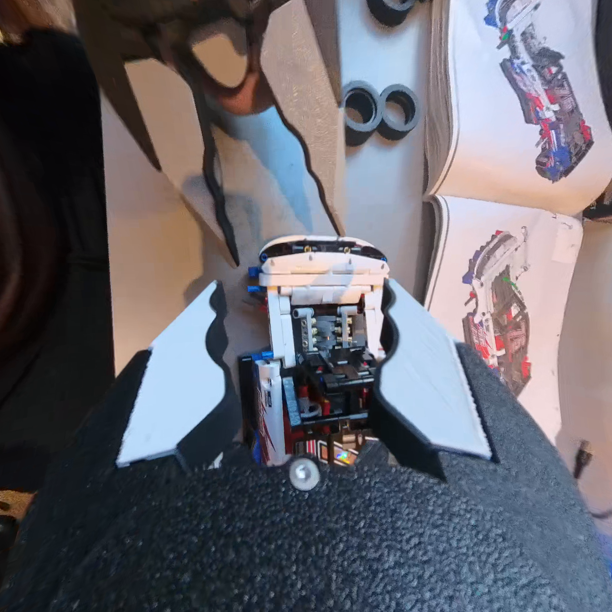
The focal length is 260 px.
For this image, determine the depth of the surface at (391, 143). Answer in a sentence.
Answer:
In camera coordinates, the surface at (391, 143) has a depth of 25.3 centimetres.
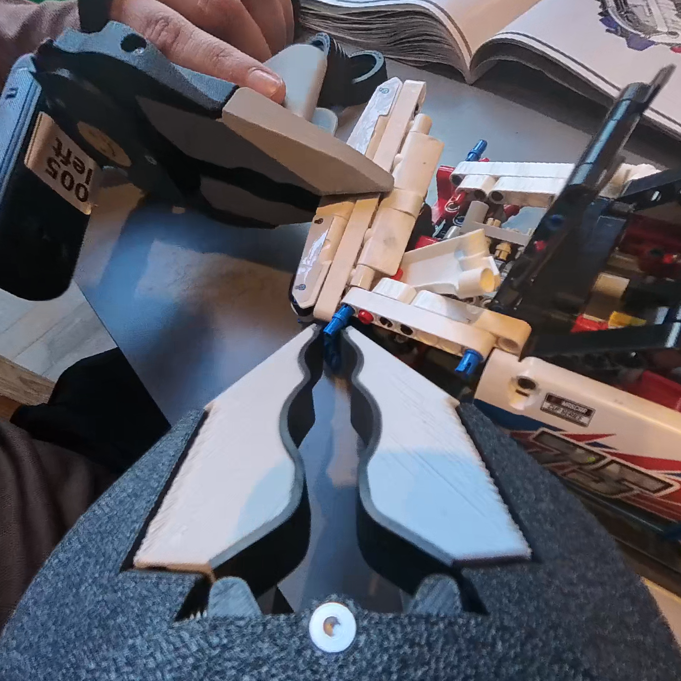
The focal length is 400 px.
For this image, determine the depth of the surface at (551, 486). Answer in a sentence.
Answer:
In camera coordinates, the surface at (551, 486) has a depth of 7.5 centimetres.
